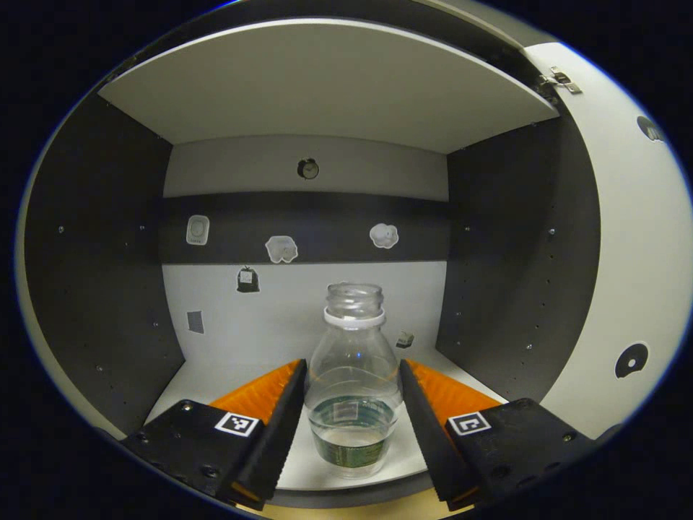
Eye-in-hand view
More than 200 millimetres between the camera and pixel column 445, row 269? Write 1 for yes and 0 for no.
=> 1
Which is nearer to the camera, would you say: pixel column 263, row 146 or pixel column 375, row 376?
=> Pixel column 375, row 376.
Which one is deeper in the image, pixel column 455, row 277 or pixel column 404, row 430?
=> Pixel column 455, row 277.
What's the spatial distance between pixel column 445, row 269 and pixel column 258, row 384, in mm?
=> Approximately 345 millimetres.
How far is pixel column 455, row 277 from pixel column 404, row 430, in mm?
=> Approximately 272 millimetres.
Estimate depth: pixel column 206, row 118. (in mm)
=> Approximately 209 millimetres.
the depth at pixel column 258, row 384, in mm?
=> Approximately 105 millimetres.
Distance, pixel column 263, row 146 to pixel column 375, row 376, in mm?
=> Approximately 351 millimetres.
